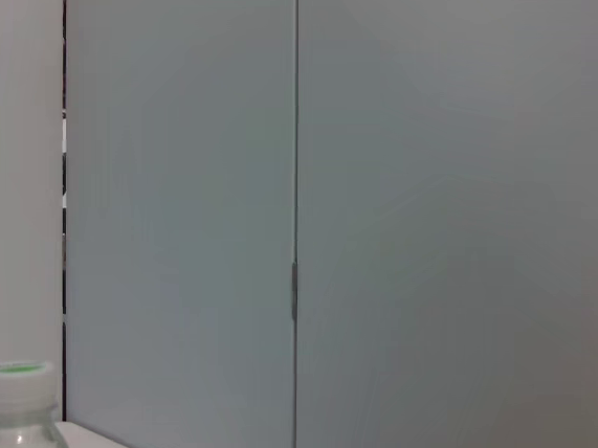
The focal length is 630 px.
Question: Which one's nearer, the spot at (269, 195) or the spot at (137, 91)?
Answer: spot at (269, 195)

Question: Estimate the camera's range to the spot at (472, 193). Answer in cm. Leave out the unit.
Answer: 41.2

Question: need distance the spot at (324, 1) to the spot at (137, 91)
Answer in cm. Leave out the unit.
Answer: 26.6

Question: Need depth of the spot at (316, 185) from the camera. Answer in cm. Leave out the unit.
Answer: 50.4

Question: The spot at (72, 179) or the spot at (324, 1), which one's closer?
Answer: spot at (324, 1)

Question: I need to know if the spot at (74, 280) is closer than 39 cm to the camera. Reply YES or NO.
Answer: NO

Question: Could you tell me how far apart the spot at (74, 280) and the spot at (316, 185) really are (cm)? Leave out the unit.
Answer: 40.7

